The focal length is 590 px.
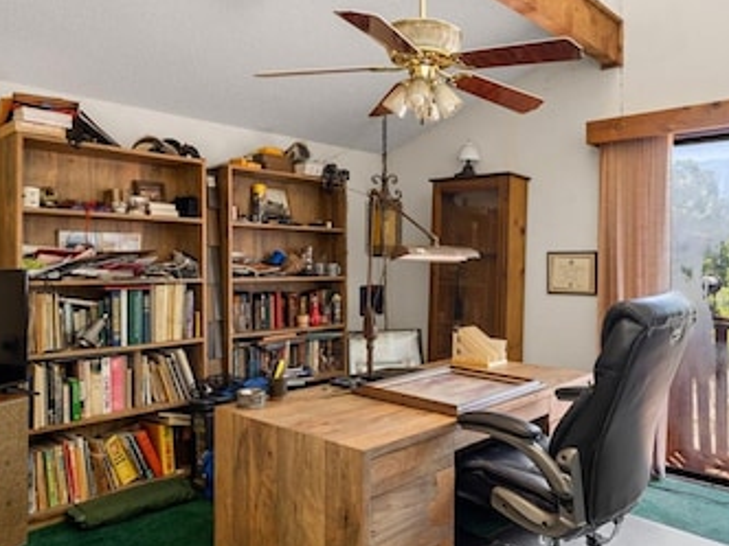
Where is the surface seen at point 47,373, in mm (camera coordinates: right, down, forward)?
(-1483, 485, 3106)

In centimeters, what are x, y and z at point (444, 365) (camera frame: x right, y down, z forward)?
(41, 44, 281)

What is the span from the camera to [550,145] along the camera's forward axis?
3705mm

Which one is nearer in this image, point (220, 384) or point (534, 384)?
point (534, 384)

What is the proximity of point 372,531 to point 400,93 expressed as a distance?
140 cm

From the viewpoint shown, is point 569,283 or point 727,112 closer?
point 727,112

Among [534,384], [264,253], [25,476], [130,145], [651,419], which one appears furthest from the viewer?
[264,253]

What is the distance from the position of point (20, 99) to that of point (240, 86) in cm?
106

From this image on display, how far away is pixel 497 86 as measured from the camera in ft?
7.26

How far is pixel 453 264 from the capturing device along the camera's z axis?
4100mm

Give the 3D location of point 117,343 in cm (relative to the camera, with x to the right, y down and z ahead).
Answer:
(-125, 37, 331)

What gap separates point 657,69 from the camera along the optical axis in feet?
10.5

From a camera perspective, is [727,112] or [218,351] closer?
[727,112]

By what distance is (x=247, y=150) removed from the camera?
4003 mm

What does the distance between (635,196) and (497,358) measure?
1.39 m

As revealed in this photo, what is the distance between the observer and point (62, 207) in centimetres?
318

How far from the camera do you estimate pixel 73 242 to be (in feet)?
10.9

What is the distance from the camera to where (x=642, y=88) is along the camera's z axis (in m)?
3.26

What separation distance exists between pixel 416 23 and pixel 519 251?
2.25m

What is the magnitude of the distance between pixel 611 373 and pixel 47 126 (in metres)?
2.75

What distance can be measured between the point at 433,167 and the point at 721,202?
205 centimetres

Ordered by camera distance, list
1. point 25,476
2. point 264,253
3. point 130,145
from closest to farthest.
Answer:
point 25,476 < point 130,145 < point 264,253

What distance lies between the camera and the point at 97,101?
3423mm
